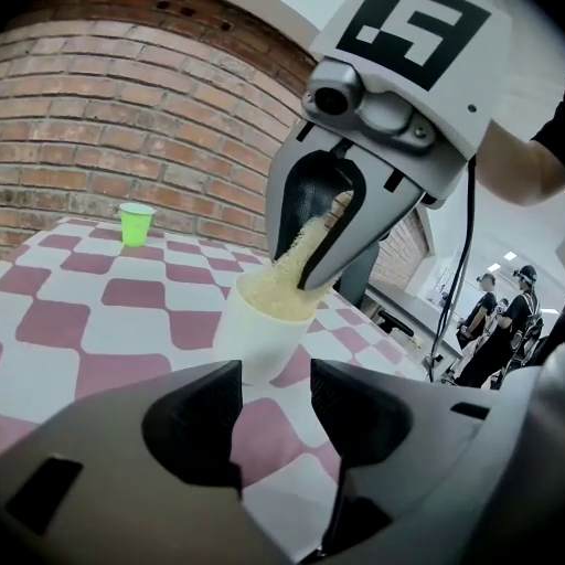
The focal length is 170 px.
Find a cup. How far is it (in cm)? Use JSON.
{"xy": [252, 336], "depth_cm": 12.7}
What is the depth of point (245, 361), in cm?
13.8
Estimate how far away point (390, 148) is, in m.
0.067
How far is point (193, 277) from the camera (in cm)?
28.9
